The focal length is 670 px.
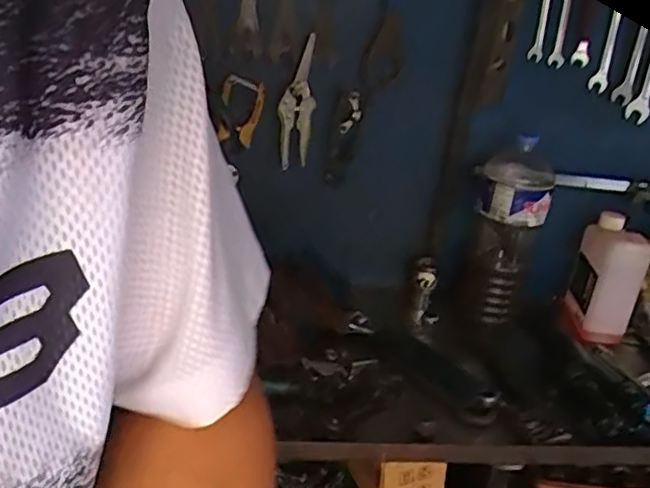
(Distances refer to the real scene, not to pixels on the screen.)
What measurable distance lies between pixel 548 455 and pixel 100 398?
0.670 meters

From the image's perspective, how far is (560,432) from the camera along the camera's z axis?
802 mm

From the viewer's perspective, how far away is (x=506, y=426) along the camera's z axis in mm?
837

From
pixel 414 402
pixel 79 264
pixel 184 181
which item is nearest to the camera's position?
pixel 79 264

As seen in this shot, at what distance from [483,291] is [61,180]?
0.893 meters

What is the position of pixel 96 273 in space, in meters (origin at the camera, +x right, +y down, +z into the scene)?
(-0.085, 0.011, 0.250)

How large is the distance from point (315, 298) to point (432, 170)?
0.297 metres

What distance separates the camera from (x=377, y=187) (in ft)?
3.869

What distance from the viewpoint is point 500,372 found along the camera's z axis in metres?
0.995

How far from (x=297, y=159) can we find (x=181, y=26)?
0.726 meters

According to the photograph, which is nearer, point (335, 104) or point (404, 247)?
point (335, 104)

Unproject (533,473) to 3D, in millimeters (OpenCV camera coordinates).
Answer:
(269, 296, 868)

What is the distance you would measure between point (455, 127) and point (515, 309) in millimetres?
309

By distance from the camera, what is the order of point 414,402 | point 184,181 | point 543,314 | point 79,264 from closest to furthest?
point 79,264, point 184,181, point 414,402, point 543,314

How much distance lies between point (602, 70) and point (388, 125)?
365mm

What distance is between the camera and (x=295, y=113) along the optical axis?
96.0 centimetres

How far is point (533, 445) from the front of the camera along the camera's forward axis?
0.794 metres

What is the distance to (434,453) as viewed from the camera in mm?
786

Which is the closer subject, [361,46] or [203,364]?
[203,364]

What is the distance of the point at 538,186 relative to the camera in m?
0.936

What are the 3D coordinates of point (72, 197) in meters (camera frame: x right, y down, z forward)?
(-0.091, -0.017, 0.242)

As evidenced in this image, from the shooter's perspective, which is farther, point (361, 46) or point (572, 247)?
point (572, 247)

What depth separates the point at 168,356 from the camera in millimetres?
301
